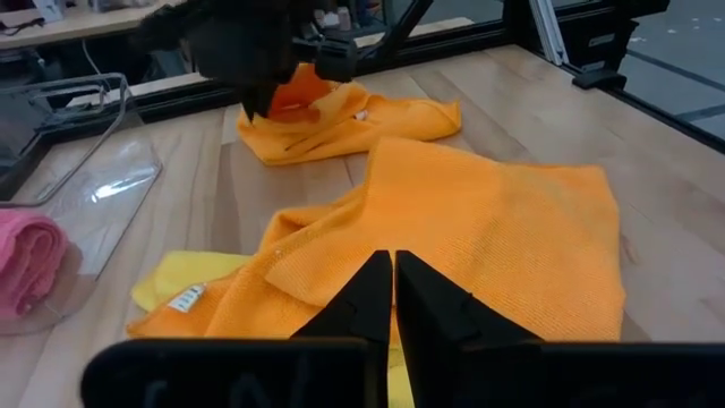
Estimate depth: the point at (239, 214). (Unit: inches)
I'd estimate 13.9 in.
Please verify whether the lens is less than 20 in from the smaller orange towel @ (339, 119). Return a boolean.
True
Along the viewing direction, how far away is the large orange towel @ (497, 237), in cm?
Depth: 22.6 cm.
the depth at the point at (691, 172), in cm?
The depth is 32.7 cm.
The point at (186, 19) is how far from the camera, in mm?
The depth is 287 mm.
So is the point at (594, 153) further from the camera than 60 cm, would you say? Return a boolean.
False
